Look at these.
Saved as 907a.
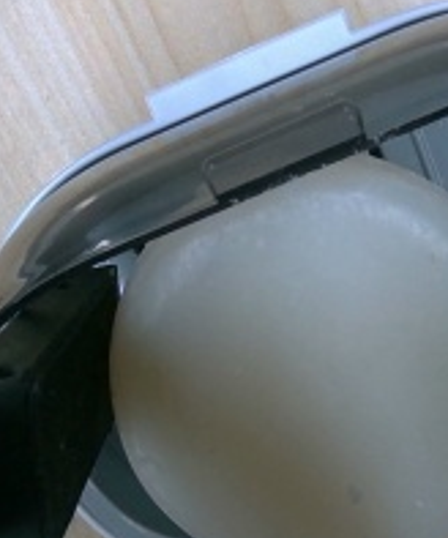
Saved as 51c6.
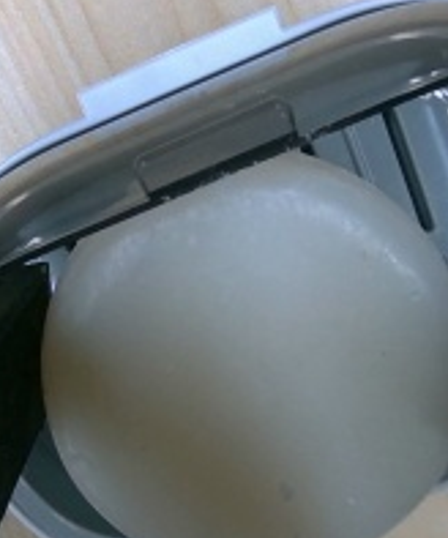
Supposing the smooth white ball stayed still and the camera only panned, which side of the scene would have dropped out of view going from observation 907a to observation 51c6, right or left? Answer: Left
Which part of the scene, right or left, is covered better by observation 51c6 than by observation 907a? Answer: Right
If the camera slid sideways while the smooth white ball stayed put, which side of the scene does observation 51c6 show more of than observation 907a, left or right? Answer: Right
